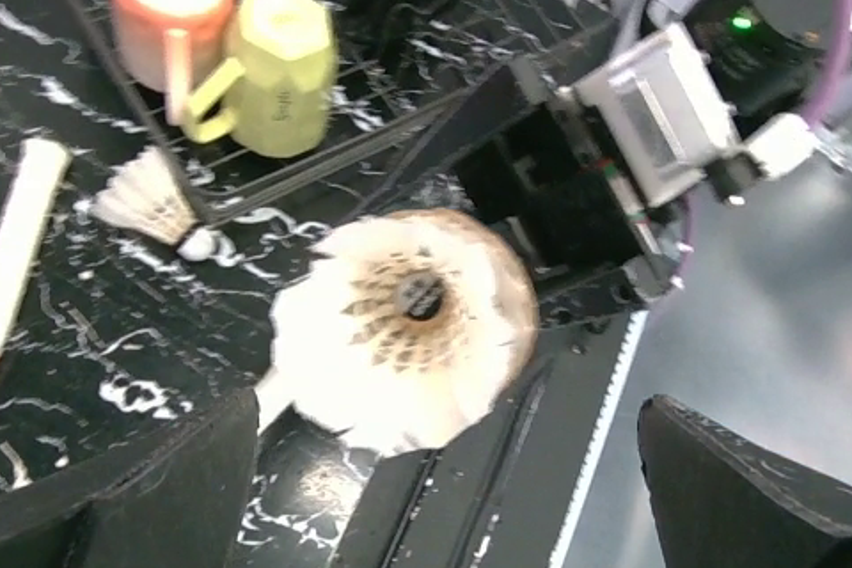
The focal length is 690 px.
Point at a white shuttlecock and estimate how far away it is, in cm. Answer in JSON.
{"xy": [407, 327], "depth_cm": 22.7}
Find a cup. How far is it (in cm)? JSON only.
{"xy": [272, 82], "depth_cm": 48.0}
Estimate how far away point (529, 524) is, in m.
0.558
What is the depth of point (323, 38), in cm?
47.6
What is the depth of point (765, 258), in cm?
72.8
